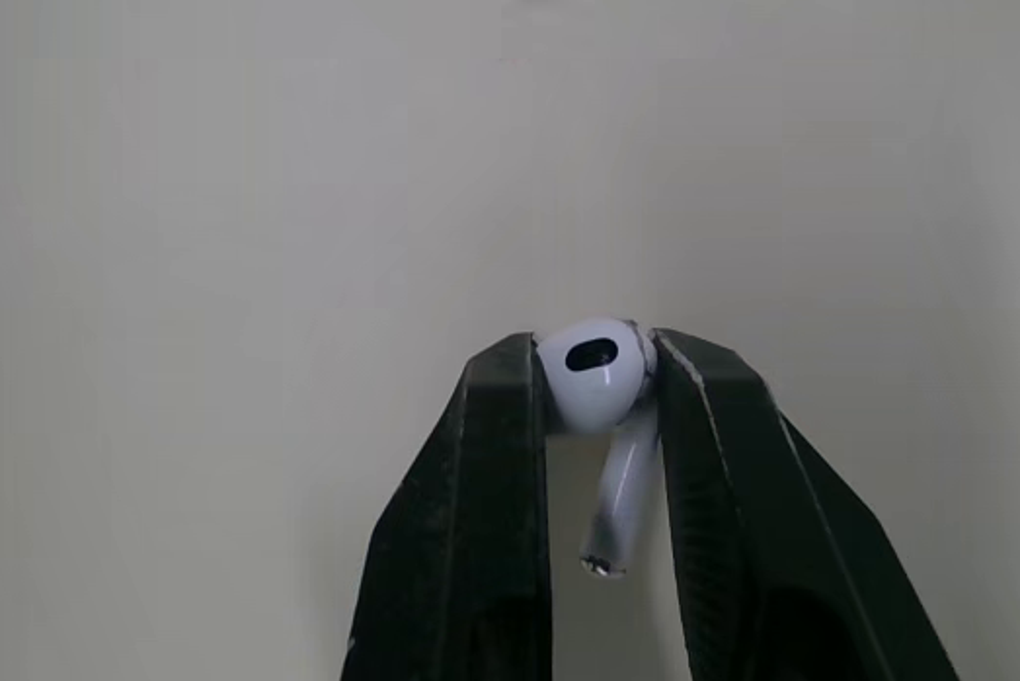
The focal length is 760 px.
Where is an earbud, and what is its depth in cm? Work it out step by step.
Pixel: (599, 363)
Endpoints: (581, 322), (623, 417)
Size in the image = sqrt((623 - 581)^2 + (417 - 322)^2) = 104 px
Actual size: about 1.3 cm
Distance = focal length * actual size / size in the image = 760 * 1.3 / 104 = 9.5 cm
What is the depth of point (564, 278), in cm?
11.0
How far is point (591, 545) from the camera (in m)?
0.094
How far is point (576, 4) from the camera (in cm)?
11.7
